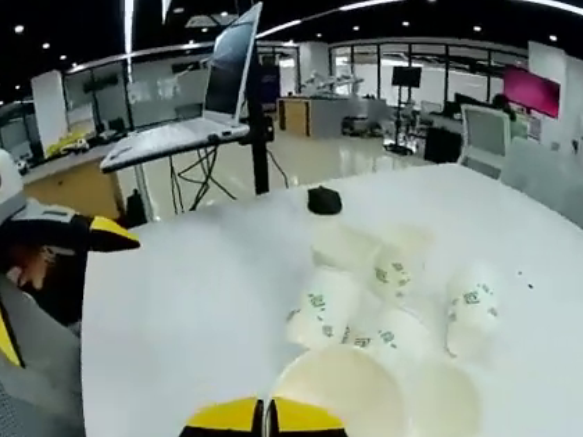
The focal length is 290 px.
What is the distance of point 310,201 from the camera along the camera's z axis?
1.874ft

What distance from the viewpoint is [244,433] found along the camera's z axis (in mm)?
69

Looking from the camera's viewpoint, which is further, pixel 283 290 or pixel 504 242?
pixel 504 242

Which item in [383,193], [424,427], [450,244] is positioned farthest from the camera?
[383,193]

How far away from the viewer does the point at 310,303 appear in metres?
0.242

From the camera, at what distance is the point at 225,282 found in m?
0.363

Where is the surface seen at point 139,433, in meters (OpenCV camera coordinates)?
(-0.123, 0.175, 0.169)

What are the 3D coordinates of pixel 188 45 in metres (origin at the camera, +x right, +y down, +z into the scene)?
(-1.962, -3.625, 4.962)

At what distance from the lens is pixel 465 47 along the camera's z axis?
3784mm

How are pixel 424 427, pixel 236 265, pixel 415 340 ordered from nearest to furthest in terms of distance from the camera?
pixel 424 427 → pixel 415 340 → pixel 236 265

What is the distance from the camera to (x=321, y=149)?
430.9 centimetres

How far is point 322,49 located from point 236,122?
6193 millimetres

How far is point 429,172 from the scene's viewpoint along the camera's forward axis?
2.780 feet

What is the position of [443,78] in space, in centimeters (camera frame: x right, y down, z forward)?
(271.4, -254.7, 427.3)

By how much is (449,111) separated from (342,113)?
1847 mm

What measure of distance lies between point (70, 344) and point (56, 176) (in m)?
1.602

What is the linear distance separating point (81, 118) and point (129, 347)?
6433mm

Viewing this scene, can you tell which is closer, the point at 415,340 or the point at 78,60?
the point at 415,340

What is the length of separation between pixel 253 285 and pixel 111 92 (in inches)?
245.94

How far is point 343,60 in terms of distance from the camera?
18.482 ft

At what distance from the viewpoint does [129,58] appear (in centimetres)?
461.4

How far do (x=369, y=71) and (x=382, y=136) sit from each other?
5.358 ft

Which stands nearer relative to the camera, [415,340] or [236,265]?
[415,340]
